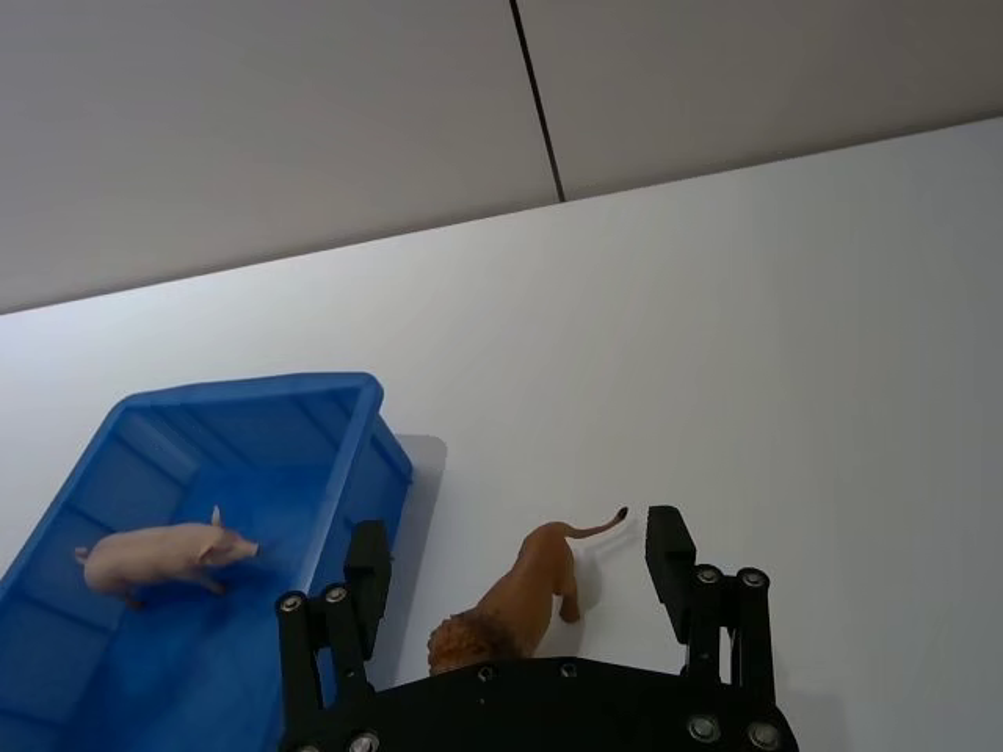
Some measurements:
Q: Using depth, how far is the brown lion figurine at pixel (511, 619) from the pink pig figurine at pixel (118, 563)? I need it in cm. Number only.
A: 21.7
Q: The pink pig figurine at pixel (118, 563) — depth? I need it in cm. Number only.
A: 31.7
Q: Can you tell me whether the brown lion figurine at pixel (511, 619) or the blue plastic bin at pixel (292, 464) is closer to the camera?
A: brown lion figurine
